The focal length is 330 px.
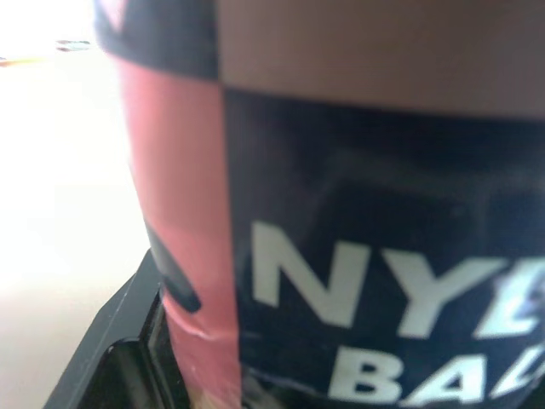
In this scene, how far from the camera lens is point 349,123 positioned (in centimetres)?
3.7

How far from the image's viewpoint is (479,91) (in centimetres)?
3.4

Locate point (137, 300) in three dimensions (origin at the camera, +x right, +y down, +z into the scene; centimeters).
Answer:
(-2.7, 1.8, 6.4)

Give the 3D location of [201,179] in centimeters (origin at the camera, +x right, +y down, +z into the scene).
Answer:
(-1.0, -0.4, 4.5)

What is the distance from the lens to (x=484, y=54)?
0.033 m

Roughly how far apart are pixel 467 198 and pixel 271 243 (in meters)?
0.024

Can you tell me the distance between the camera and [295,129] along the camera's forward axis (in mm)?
38

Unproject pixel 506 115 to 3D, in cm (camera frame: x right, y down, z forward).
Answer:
(2.4, -1.0, 3.4)

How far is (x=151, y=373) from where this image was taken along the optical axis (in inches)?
2.41

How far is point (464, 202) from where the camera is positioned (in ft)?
0.124

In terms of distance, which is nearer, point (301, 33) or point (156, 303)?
point (301, 33)

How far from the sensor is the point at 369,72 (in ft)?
0.115

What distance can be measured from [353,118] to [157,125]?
0.085 ft

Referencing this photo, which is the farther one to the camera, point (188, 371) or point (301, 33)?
point (188, 371)

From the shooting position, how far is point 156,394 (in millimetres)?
63

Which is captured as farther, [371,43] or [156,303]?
[156,303]

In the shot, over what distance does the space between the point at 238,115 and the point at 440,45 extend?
2.3 centimetres

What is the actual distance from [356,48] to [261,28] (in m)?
0.010

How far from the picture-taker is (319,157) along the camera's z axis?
0.039 metres

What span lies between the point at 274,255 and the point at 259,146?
0.015 m
